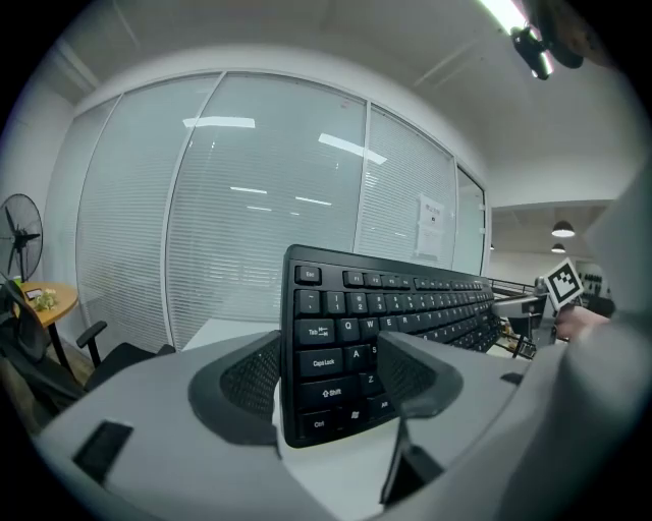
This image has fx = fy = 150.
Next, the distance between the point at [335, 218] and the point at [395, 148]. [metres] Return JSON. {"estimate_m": 0.775}
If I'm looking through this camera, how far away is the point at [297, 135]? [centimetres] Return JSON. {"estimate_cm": 74.5}
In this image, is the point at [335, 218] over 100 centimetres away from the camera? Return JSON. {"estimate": false}
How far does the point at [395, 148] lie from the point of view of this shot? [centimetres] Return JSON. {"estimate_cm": 95.4}
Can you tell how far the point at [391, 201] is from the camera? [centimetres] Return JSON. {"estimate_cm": 96.9}
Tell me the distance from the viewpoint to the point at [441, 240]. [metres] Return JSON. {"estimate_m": 1.163}
